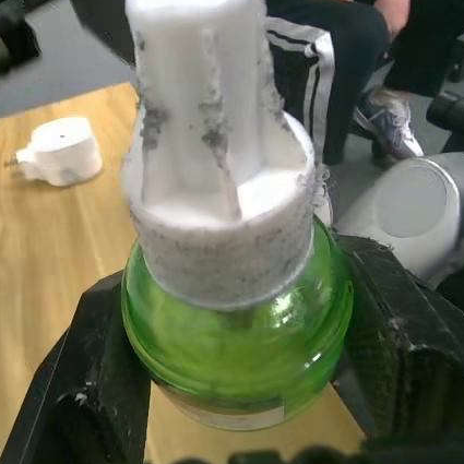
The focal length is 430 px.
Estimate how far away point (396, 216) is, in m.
0.305
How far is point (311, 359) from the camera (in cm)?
6.8
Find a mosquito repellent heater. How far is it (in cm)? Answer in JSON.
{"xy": [61, 152], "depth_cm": 39.0}
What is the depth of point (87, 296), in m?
0.076
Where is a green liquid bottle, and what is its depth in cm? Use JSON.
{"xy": [235, 340], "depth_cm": 6.4}
